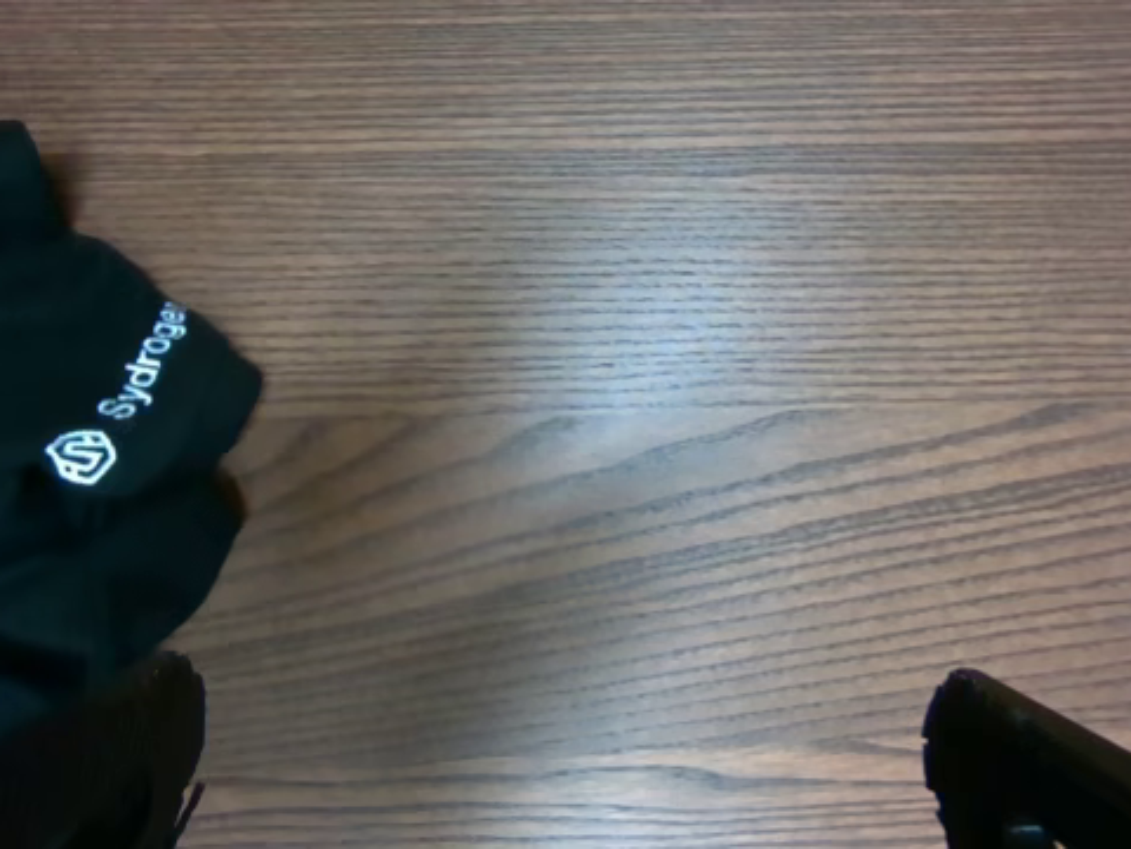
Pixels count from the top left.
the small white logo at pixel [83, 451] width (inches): 0.7
